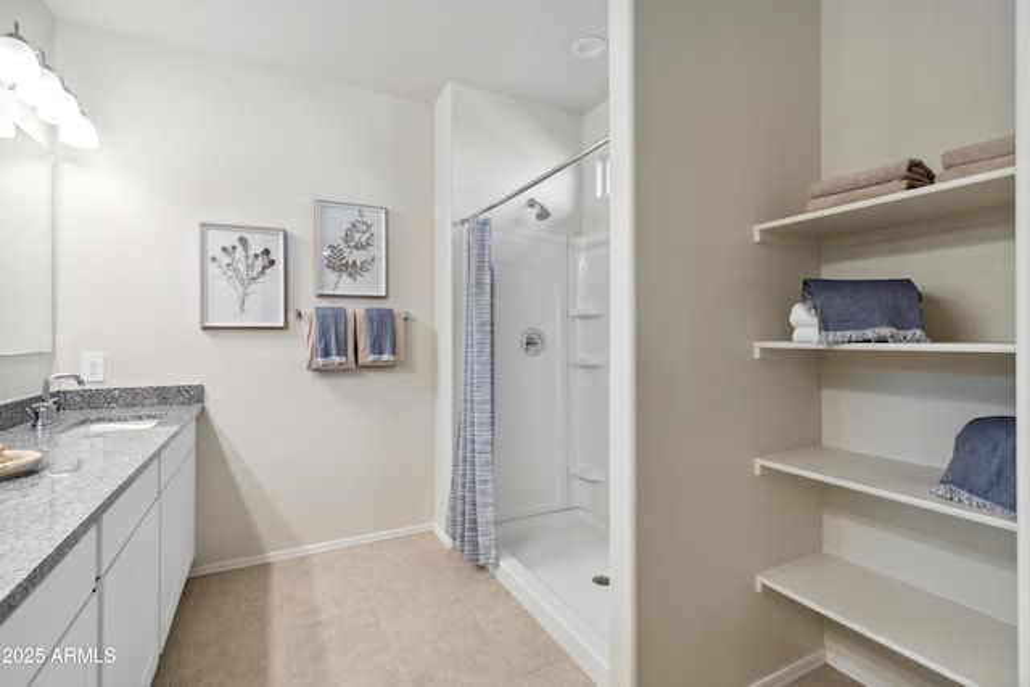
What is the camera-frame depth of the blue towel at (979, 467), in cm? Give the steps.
Edges: (995, 415), (995, 515)
Physical span parallel to the image plane ≈ 25.2 cm
Span in the image = 515 - 415 = 100 px
Focal length ≈ 480 px
Depth = focal length × physical span / span in the image = 480 × 25.2 / 100 = 121.0 cm
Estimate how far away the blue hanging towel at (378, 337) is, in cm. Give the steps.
Edges: (379, 307), (381, 361)
Physical span parallel to the image plane ≈ 31.1 cm
Span in the image = √((381 - 379)² + (361 - 307)²) = 54 px
Depth = focal length × physical span / span in the image = 480 × 31.1 / 54 = 276.4 cm
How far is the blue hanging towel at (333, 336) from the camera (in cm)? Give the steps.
Edges: (331, 306), (332, 366)
Physical span parallel to the image plane ≈ 33.2 cm
Span in the image = √((332 - 331)² + (366 - 306)²) = 60 px
Depth = focal length × physical span / span in the image = 480 × 33.2 / 60 = 265.6 cm
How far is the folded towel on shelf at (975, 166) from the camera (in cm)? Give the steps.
Edges: (936, 177), (1015, 159)
Physical span parallel to the image plane ≈ 20.2 cm
Span in the image = √((1015 - 936)² + (177 - 159)²) = 81 px
Depth = focal length × physical span / span in the image = 480 × 20.2 / 81 = 119.7 cm
